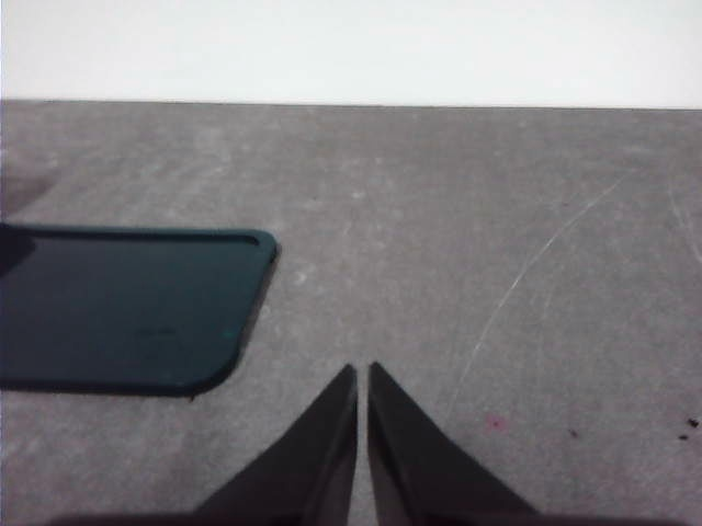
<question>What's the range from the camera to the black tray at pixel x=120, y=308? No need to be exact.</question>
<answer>320 mm</answer>
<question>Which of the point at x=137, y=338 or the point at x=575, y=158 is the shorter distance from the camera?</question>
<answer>the point at x=137, y=338</answer>
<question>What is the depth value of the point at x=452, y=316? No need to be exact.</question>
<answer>315 mm</answer>
